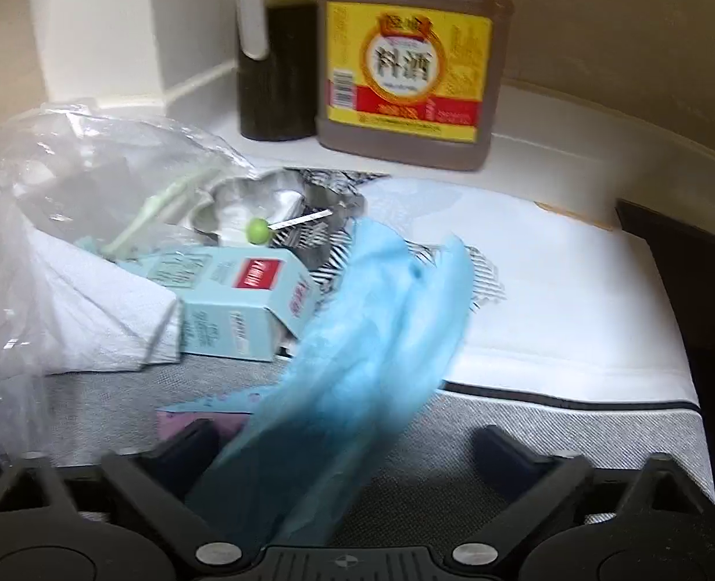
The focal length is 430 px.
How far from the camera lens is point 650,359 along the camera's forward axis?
0.536 feet

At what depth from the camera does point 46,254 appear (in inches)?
5.51

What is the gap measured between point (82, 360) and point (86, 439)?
0.107 ft

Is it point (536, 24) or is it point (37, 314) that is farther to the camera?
point (536, 24)

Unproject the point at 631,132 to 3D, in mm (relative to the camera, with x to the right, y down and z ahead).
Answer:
(252, -151, 326)

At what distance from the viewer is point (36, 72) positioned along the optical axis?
27.9 centimetres

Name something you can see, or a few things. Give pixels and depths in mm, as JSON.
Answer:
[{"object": "blue glove", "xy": [370, 345], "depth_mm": 136}, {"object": "cooking wine jug", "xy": [405, 54], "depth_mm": 259}]

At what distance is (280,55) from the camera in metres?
0.289

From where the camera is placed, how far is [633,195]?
1.028 ft

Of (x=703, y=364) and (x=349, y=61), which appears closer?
(x=703, y=364)

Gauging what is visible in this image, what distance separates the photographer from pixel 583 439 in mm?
140

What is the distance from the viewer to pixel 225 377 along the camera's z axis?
0.538 ft

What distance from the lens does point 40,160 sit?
0.160 meters

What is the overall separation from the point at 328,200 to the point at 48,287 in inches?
6.08

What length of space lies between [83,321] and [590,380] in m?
0.204

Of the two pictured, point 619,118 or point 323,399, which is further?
point 619,118

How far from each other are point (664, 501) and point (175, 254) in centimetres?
19.1

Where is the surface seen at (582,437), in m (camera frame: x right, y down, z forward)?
(0.085, 0.053, 0.141)
